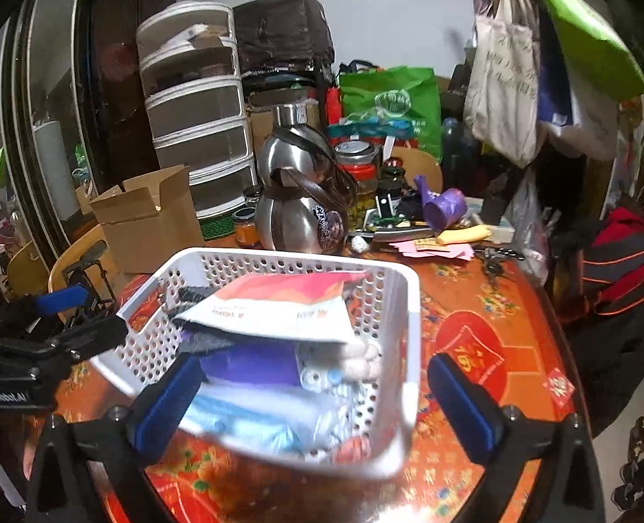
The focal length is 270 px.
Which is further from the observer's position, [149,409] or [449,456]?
[449,456]

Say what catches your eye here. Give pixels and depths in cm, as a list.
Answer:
- purple cup (444,206): 48.6 cm

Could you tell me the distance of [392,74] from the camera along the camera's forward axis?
758 millimetres

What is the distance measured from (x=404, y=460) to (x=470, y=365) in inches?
8.96

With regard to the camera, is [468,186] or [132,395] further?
[468,186]

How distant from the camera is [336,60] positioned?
99.8cm

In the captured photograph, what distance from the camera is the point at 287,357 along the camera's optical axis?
8.60 inches

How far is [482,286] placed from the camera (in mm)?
408

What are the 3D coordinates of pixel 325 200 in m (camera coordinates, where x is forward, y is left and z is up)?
(0.355, -0.005, 0.082)

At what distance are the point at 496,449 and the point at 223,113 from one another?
0.630m

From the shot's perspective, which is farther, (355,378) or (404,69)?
(404,69)

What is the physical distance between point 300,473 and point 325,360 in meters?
0.130

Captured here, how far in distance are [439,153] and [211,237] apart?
845 millimetres

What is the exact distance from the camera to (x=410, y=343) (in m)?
0.187

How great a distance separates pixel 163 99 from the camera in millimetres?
409

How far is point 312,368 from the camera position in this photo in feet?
0.698

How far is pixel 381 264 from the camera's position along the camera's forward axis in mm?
274

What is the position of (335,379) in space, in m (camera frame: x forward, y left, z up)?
(0.206, -0.012, -0.097)
